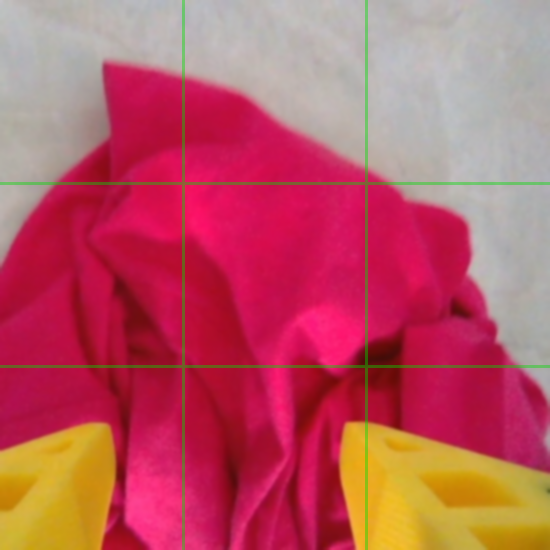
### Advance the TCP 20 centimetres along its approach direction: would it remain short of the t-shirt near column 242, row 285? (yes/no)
no

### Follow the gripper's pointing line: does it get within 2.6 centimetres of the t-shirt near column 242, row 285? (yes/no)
yes

